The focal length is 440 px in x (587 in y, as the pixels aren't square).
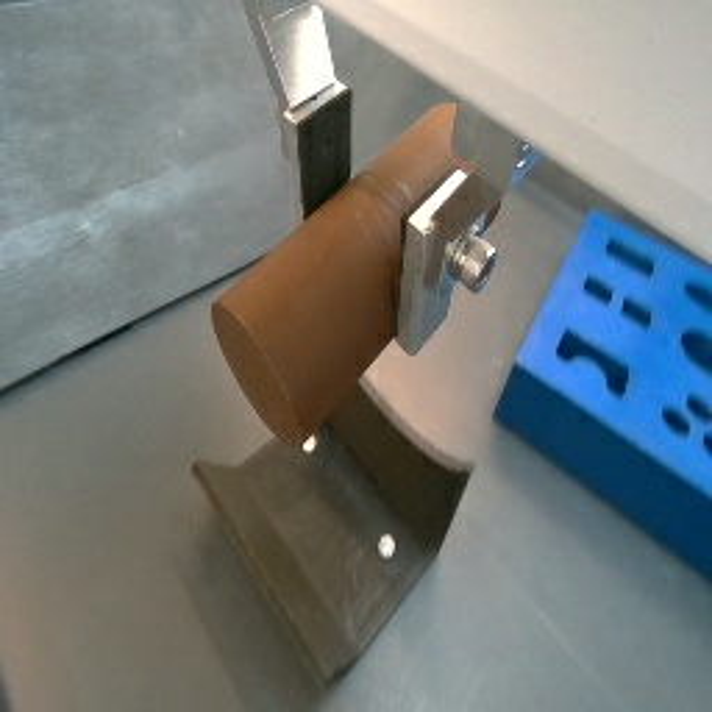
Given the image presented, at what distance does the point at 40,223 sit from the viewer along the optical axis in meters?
0.327

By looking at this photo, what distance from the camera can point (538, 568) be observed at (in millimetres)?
286

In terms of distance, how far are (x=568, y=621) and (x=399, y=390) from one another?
167mm

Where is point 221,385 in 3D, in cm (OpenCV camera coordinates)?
(-9.9, 1.7, 33.9)

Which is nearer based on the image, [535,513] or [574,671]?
[574,671]

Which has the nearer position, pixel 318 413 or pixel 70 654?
pixel 318 413

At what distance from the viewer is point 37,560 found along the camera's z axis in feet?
0.833

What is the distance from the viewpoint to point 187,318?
0.375 m

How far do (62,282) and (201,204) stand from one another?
0.406 feet

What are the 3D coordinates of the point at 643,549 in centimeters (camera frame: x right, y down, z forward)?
(20.8, 10.2, 30.2)

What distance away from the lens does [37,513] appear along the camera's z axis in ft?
0.881

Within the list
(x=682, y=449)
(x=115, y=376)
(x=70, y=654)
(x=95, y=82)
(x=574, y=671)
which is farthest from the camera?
(x=95, y=82)

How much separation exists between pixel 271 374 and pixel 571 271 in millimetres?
359

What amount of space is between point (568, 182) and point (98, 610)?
1.947ft

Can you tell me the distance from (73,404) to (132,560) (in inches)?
4.35

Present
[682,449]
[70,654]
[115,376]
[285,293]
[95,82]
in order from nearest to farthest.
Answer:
[285,293] < [70,654] < [682,449] < [115,376] < [95,82]

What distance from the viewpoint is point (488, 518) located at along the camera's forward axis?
0.992 ft

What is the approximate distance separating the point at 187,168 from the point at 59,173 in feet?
0.327

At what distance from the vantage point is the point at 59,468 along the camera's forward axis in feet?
0.939

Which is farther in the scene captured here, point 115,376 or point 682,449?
point 115,376

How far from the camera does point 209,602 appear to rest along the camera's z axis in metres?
0.252

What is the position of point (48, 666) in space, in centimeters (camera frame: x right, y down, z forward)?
(-15.7, 12.2, 22.6)

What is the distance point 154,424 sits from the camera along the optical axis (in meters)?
0.313
